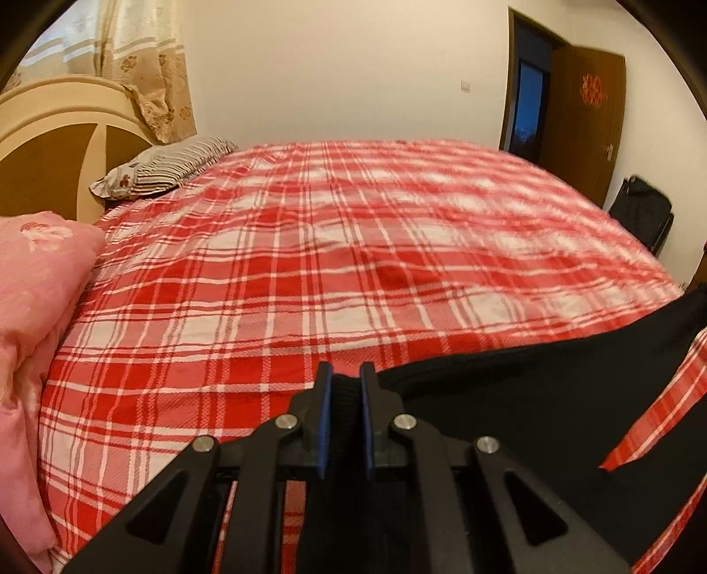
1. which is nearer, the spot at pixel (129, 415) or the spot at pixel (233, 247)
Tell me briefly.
Should be the spot at pixel (129, 415).
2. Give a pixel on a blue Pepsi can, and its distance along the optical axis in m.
I don't see any blue Pepsi can in this image.
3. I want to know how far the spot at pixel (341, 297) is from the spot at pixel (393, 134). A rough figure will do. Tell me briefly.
Roughly 1.80m.
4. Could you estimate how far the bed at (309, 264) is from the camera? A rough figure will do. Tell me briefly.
Around 0.31m.
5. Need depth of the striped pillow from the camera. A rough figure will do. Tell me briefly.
Approximately 0.58m.
